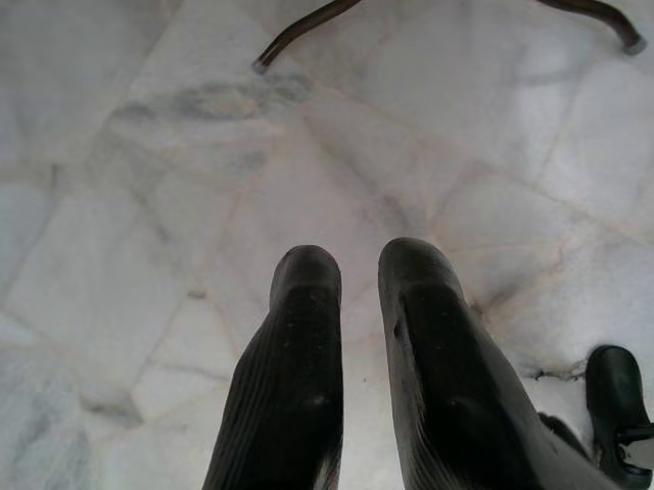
Query: closest to cam between the surface at 65,108 and the surface at 446,195?
Result: The surface at 446,195 is nearer the lens.
Query: nearer the camera? the surface at 544,212 or the surface at 31,172
Result: The surface at 544,212 is nearer the lens.
Query: How far does the camera sit from the surface at 379,229?
Result: Around 0.675m.
